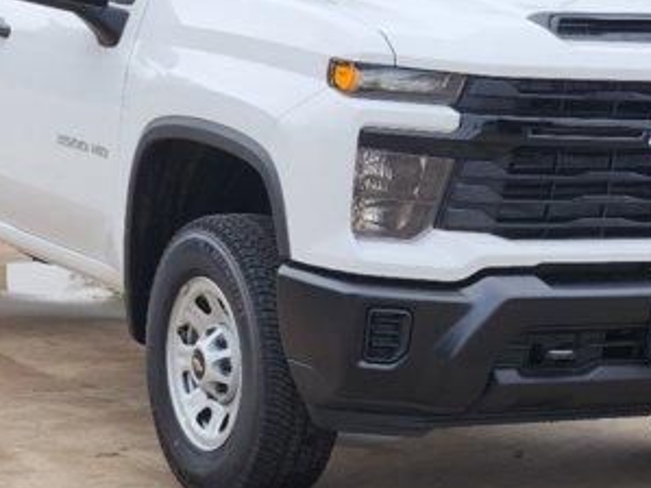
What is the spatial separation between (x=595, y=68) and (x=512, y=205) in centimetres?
41

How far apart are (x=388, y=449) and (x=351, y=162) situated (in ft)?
5.55

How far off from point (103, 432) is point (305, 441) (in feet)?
4.45

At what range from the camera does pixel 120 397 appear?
7.87 m

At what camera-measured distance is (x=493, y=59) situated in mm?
5668

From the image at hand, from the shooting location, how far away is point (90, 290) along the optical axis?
10.2m

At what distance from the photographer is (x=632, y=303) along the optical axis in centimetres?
575

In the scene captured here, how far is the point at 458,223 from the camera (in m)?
5.70

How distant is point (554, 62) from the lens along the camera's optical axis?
570cm

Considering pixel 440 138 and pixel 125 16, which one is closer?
pixel 440 138

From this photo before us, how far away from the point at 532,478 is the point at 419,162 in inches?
60.3

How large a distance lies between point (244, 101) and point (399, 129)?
566 millimetres

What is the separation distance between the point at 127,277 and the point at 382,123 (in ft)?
4.69

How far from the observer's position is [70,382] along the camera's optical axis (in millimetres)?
8119

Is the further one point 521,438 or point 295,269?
point 521,438

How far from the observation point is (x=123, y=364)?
8482mm

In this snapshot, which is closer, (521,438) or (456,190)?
(456,190)

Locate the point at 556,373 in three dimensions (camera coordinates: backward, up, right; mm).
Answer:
(-5769, -331, 591)

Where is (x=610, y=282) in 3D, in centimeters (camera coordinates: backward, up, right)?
(-584, -10, 74)

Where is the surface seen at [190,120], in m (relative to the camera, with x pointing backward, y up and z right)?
(-6.32, 0.35, -0.38)

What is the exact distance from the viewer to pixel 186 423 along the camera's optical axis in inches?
251
